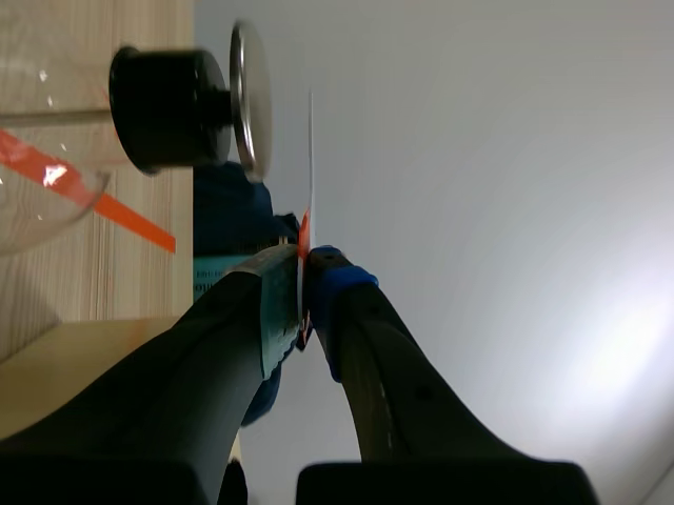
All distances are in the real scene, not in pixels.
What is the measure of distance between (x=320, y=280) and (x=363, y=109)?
920mm

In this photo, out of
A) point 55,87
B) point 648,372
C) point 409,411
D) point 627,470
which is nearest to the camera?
point 409,411

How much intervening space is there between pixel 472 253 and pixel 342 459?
3.700 ft

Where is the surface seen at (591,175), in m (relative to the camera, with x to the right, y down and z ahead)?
(0.661, -0.200, 1.089)

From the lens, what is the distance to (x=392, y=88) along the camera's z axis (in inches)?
37.27

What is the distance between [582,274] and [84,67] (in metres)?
1.35

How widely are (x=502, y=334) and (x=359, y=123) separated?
867 millimetres

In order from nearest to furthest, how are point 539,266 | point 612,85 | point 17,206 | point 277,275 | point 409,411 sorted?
point 409,411
point 277,275
point 17,206
point 612,85
point 539,266

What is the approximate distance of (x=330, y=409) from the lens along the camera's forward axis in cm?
156.7

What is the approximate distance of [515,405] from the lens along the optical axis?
1.62 metres

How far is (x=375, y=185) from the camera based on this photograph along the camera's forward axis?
41.95 inches

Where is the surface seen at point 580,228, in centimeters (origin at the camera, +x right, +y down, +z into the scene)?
(68.0, -6.1, 117.3)

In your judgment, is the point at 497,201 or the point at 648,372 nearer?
the point at 497,201

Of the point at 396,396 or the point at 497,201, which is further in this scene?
the point at 497,201

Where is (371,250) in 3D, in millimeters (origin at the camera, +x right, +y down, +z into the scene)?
(78, 3, 1170)

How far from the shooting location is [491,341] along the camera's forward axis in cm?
140.1

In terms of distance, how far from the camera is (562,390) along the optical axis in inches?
62.13

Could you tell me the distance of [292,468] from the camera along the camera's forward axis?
1.79 m

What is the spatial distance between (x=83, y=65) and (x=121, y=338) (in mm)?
224

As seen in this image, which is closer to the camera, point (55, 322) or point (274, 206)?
point (55, 322)

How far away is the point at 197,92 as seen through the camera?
0.12 meters

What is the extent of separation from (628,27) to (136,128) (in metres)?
1.16

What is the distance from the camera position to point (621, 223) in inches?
46.11
